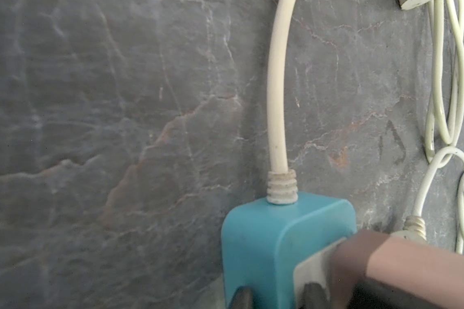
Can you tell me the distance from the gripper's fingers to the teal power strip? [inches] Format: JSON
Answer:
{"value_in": 0.9}
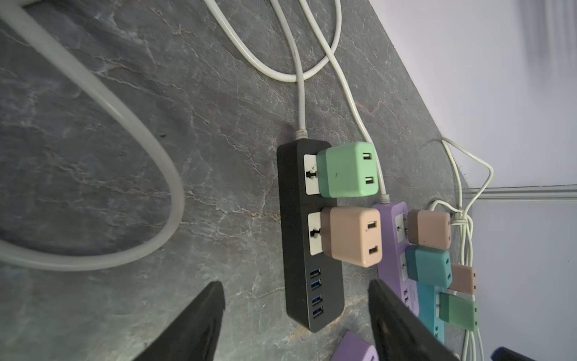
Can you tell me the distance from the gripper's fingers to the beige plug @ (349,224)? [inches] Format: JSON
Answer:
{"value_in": 3.3}
